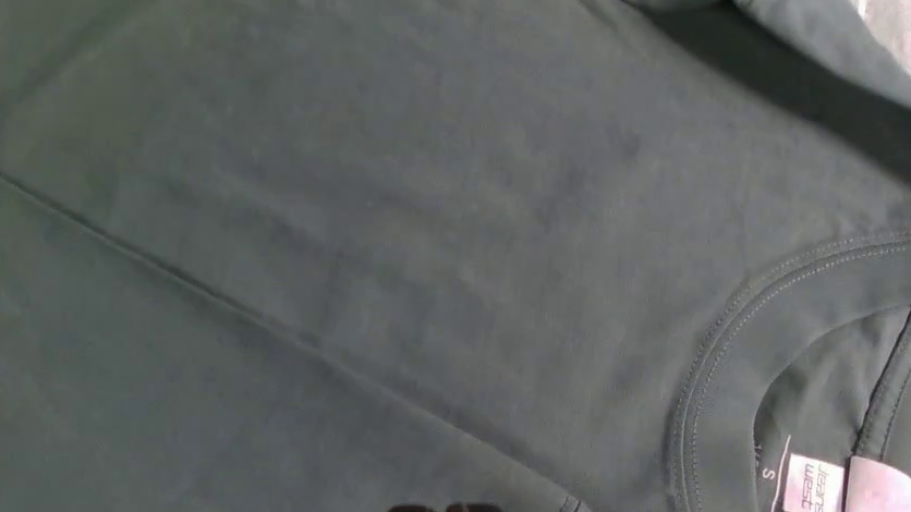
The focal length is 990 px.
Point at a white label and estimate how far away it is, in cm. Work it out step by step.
Position in the image: (827, 490)
Opposite edges: (783, 482), (842, 494)
Apparent span = √((842 - 783)² + (494 - 482)²) = 60 px
Physical span ≈ 2.1 cm
Depth = focal length × physical span / apparent span = 990 × 2.1 / 60 = 34.6 cm
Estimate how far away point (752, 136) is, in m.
0.363
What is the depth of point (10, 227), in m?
0.307
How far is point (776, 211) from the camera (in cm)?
35.9
